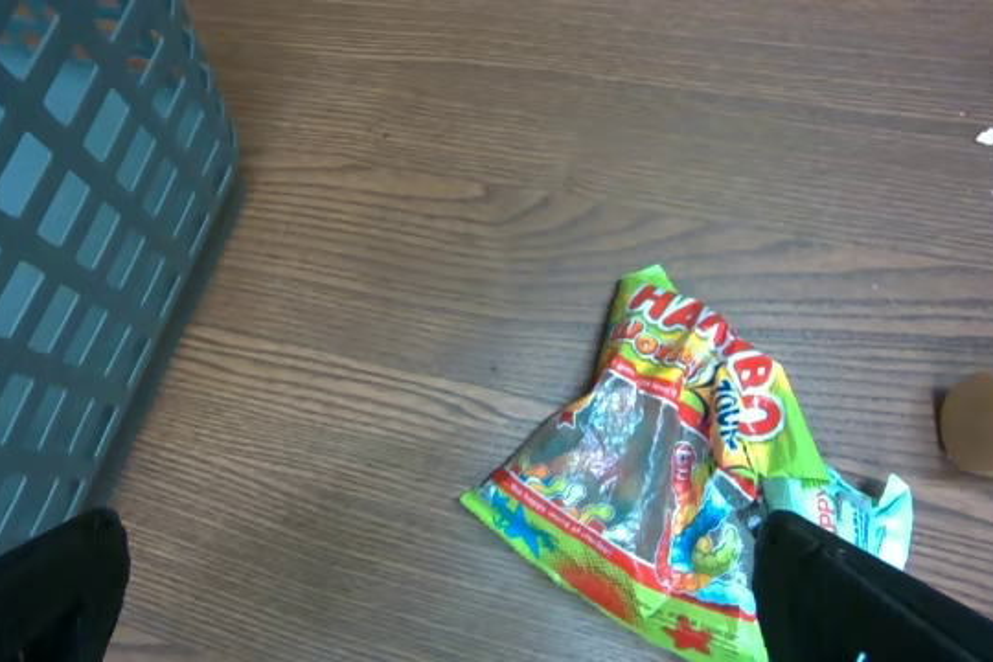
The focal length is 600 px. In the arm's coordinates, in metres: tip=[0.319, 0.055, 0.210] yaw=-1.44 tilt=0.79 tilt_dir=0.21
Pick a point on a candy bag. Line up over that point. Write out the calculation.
Candy bag: at (620, 499)
Where the gripper would land: (464, 542)
Gap right in the image ≈ 0.070 m
Gap up in the image ≈ 0.019 m
Image right, in the arm's axes = (cos(yaw), sin(yaw)) = (cos(-1.44), sin(-1.44)) = (0.130, -0.991)
Image up, in the arm's axes = (-sin(yaw), cos(yaw)) = (0.991, 0.130)
Move = gap right · image right + gap up · image up = 0.070 · (0.130, -0.991) + 0.019 · (0.991, 0.130) = (0.028, -0.067) m
Target = tip + move = (0.319, 0.055) + (0.028, -0.067) = (0.347, -0.012) m
Distance to move = √(0.028² + (-0.067)²) = 0.073 m
Lined up before the move (within 0.02 m)? 0.073 ≥ 0.02, so no
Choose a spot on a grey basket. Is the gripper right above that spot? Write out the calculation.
Grey basket: at (45, 190)
Where the gripper would land: (464, 542)
Gap right in the image ≈ -0.140 m
Gap up in the image ≈ 0.113 m
Image right, in the arm's axes = (cos(yaw), sin(yaw)) = (cos(-1.44), sin(-1.44)) = (0.130, -0.991)
Image up, in the arm's axes = (-sin(yaw), cos(yaw)) = (0.991, 0.130)
Move = gap right · image right + gap up · image up = -0.140 · (0.130, -0.991) + 0.113 · (0.991, 0.130) = (0.094, 0.153) m
Target = tip + move = (0.319, 0.055) + (0.094, 0.153) = (0.413, 0.208) m
Distance to move = √(0.094² + 0.153²) = 0.180 m
Lined up (within 0.02 m)? 0.180 ≥ 0.02, so no
